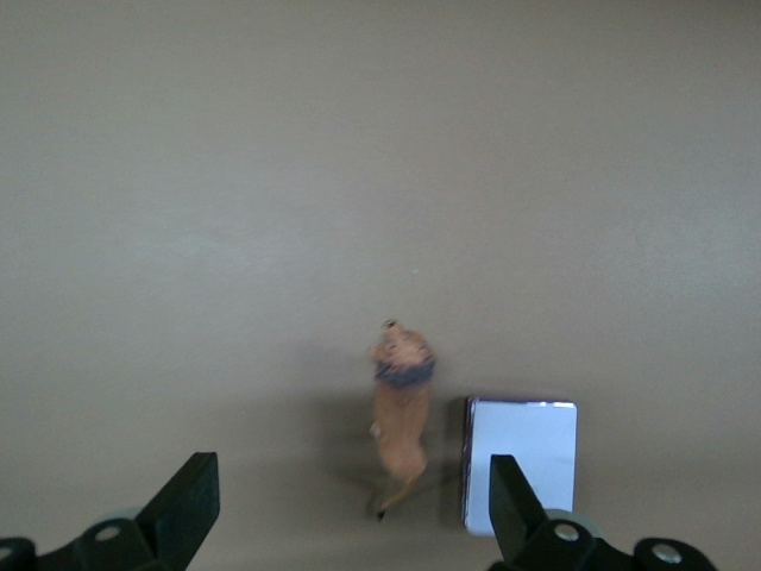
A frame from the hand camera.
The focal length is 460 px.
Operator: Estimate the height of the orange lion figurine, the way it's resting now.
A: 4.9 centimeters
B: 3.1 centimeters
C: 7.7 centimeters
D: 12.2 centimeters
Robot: B
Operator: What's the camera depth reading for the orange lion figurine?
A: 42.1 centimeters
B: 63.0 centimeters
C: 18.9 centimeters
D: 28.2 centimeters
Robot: D
